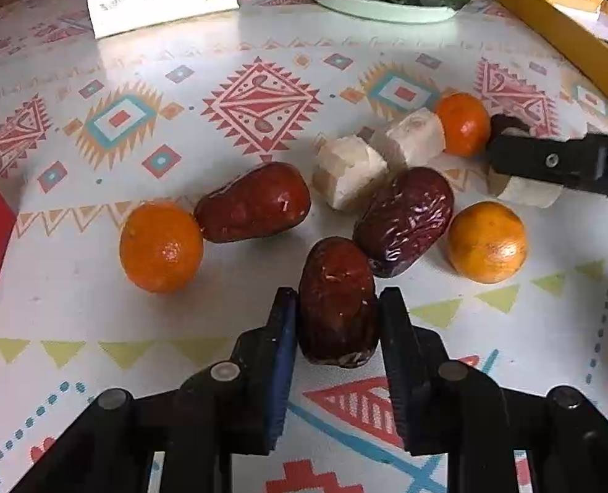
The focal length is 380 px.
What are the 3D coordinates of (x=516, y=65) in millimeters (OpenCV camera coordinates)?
(180, -151, 259)

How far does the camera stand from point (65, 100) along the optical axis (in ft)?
0.727

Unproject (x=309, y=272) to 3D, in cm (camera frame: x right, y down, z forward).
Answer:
(0.2, 0.8, 11.8)

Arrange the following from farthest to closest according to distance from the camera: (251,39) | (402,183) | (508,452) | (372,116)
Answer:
(251,39), (372,116), (402,183), (508,452)

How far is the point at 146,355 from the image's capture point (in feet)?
0.431

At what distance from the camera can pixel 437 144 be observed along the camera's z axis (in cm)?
16.5

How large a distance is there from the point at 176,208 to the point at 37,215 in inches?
3.96

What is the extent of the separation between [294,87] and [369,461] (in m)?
0.208

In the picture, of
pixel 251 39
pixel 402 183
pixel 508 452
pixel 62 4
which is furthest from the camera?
pixel 62 4

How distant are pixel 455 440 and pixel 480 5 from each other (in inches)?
18.00

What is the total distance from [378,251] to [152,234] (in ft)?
0.263

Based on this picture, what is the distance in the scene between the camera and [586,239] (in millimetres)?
160

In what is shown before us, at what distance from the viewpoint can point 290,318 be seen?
0.107 metres

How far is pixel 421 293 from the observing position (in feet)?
0.481

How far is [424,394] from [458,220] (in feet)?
0.274

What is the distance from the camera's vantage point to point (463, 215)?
138mm

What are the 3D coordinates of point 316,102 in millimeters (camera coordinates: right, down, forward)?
(7, -86, 215)

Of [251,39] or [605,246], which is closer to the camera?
[605,246]

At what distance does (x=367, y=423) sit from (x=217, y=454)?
2.91 inches

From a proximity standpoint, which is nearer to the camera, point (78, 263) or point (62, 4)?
point (78, 263)

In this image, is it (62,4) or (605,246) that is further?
(62,4)

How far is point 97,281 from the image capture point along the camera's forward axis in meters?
0.147

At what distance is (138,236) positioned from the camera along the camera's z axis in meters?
0.126
